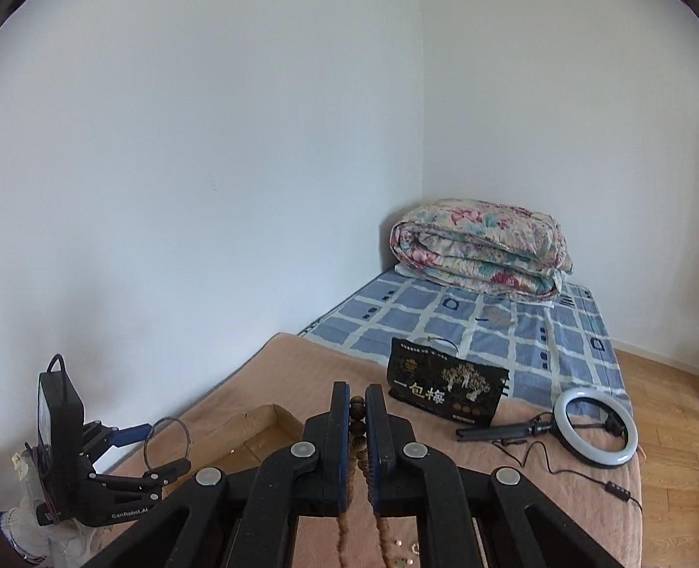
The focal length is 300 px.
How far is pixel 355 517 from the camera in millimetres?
362

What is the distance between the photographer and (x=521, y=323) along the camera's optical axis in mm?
923

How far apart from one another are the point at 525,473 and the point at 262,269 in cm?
72.6

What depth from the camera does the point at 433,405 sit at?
1.811 feet

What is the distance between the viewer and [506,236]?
0.991 m

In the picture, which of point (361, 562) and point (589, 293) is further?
point (589, 293)

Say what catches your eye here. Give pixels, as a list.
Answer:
- long brown bead necklace (357, 406)

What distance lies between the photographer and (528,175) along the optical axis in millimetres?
1258

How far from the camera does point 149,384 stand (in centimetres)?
48.1

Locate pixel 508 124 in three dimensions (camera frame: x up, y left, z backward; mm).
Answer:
(817, -785, -1213)

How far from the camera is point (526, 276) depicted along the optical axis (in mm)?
1030

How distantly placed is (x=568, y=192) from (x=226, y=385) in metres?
1.635

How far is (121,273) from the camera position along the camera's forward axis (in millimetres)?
410

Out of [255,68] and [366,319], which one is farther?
[366,319]

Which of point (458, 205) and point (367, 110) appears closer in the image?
point (367, 110)

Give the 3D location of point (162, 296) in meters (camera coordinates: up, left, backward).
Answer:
(-0.016, 0.350, -0.491)

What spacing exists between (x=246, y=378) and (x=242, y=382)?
0.017 m

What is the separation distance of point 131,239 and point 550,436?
88.4 centimetres
